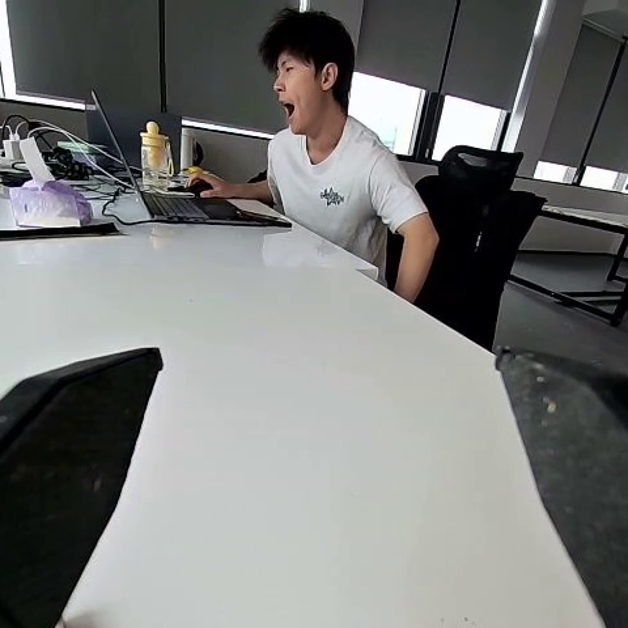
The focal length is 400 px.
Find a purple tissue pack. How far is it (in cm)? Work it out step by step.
Location: (52, 203)
Edges: (51, 181), (51, 226)
Apparent span = 226 − 181 = 45 px
True span ≈ 7.1 cm
Distance from the camera = focal length × true span / apparent span = 400 × 7.1 / 45 = 63.1 cm
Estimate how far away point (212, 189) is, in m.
1.132
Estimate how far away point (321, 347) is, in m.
0.389
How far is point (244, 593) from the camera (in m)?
0.171
